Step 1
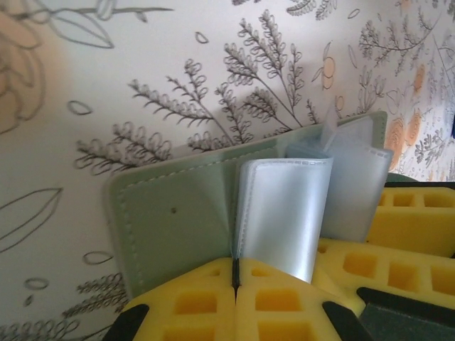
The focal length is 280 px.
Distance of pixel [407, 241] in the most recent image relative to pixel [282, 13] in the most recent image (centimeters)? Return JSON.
{"estimate_cm": 10.0}
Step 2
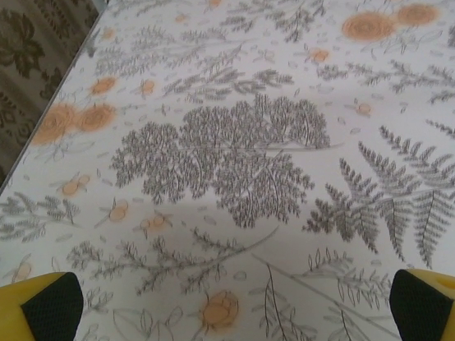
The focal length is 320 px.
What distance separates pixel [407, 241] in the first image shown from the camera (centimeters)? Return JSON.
{"estimate_cm": 11.0}
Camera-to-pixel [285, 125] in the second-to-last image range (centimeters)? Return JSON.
{"estimate_cm": 10.9}
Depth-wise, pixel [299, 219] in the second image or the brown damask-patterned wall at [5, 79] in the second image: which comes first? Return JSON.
{"estimate": "pixel [299, 219] in the second image"}
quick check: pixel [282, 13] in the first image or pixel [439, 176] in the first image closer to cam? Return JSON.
{"estimate": "pixel [282, 13] in the first image"}
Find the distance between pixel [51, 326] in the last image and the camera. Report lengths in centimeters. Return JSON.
{"estimate_cm": 8.1}
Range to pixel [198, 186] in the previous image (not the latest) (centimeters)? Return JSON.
{"estimate_cm": 8.4}
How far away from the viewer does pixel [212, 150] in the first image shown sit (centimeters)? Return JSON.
{"estimate_cm": 8.7}
